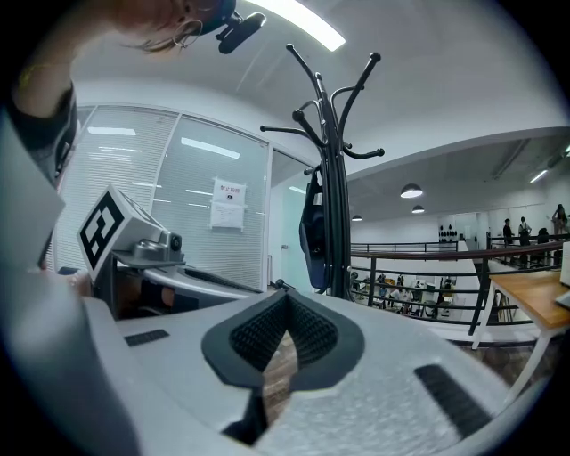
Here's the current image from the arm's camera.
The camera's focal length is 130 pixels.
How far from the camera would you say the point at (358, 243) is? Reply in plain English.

I'd say 547cm.

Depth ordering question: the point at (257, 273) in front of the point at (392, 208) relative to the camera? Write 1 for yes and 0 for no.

1

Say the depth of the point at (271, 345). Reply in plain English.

That's 8cm.

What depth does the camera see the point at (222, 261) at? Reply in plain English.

About 118cm from the camera.

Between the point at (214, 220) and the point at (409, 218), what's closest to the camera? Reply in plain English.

Going with the point at (214, 220).

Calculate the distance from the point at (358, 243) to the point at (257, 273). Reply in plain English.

About 536cm.

